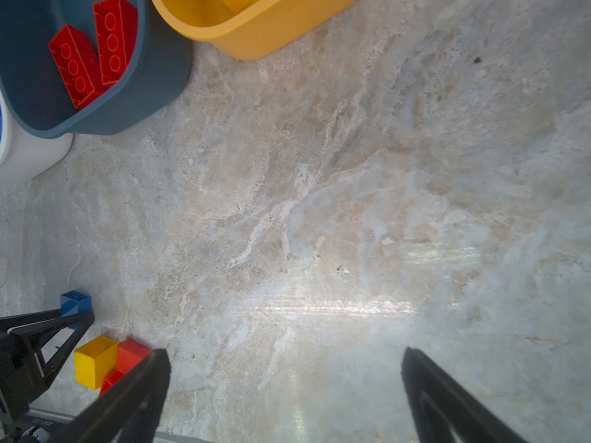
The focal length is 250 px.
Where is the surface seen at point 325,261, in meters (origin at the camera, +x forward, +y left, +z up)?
(0.216, -0.025, -0.032)

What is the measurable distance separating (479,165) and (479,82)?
2.04 inches

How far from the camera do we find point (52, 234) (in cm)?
30.7

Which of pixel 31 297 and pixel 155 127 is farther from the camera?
pixel 31 297

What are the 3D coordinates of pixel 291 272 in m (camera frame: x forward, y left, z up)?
(0.226, 0.004, -0.043)

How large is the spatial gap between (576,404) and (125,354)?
40.4 centimetres

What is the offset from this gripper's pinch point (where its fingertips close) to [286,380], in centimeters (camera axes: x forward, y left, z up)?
(14.8, 0.5, -9.5)

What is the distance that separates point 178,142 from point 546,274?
312 millimetres

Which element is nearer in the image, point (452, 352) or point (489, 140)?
point (489, 140)

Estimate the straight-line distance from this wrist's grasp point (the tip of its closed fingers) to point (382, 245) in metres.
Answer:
0.13

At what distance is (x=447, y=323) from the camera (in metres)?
0.20

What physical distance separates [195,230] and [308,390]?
18.2cm

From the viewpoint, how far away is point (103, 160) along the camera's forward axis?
0.27 metres

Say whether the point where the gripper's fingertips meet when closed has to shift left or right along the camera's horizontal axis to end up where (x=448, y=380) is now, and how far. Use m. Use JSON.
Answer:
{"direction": "right", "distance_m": 0.049}

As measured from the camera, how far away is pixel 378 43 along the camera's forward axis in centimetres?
18.4

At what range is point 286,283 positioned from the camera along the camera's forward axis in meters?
0.23

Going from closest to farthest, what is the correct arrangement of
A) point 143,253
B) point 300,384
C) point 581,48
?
1. point 581,48
2. point 300,384
3. point 143,253

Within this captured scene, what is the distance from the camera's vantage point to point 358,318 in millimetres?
215

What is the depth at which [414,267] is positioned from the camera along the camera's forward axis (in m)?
0.20

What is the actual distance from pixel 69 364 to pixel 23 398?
0.13 metres

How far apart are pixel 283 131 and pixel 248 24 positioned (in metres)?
0.08

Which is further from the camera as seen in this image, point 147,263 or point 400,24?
point 147,263

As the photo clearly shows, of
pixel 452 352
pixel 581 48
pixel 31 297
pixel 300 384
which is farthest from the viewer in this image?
pixel 31 297

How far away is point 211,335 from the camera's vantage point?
0.853 ft

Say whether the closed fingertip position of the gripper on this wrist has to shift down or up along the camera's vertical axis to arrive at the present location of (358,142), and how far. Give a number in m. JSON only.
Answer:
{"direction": "up", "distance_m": 0.108}

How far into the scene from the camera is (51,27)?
0.25 metres

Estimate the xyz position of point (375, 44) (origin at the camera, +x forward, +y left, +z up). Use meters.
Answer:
(0.184, -0.058, 0.121)
